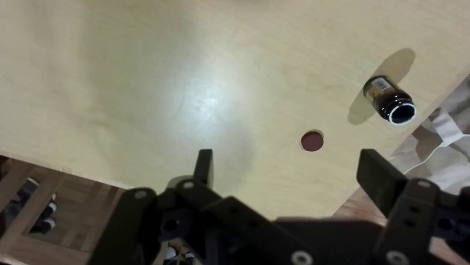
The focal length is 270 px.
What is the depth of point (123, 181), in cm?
57.1
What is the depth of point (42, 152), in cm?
52.9
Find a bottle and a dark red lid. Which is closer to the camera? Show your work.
Bottle: at (386, 96), depth ≈ 39.1 cm
Dark red lid: at (312, 141), depth ≈ 50.3 cm
Depths: 39.1 < 50.3
Answer: bottle
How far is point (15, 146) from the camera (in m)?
0.520
